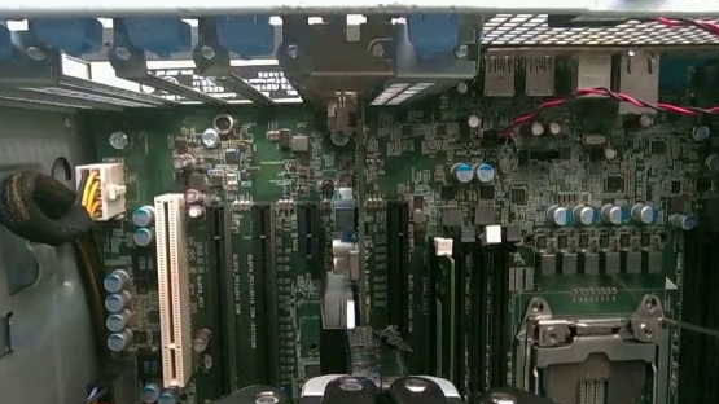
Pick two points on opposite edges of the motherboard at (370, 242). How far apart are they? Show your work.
Actual size ≈ 27.5 cm
Opposite edges: (103, 231), (683, 255)
Apparent size = √((683 - 103)² + (255 - 231)²) = 580 px
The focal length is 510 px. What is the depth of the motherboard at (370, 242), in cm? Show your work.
Distance = focal length × actual size / apparent size = 510 × 27.5 / 580 = 24.2 cm
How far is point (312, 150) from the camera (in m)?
0.234
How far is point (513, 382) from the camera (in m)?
0.243
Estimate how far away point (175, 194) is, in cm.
22.9
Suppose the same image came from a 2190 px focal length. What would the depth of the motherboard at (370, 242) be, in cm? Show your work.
Distance = focal length × actual size / apparent size = 2190 × 27.5 / 580 = 103.8 cm
